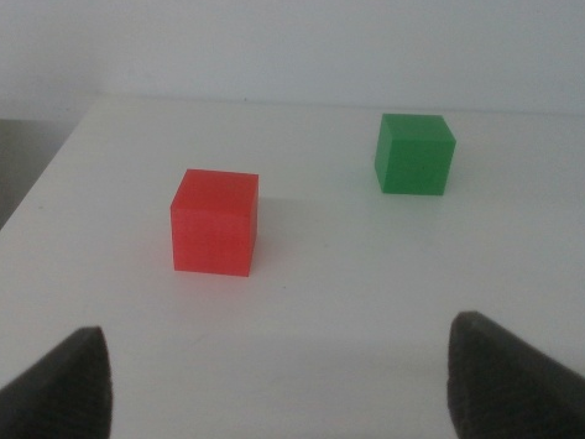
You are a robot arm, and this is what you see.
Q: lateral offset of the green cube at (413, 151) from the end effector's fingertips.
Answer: Best guess: 116 millimeters to the right.
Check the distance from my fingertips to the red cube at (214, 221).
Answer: My estimate: 242 millimeters.
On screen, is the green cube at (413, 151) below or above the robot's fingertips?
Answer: In the frame, the green cube at (413, 151) is above the robot's fingertips.
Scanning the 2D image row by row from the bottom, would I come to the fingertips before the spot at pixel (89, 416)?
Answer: No.
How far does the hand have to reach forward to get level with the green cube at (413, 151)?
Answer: The green cube at (413, 151) is 343 millimeters ahead.
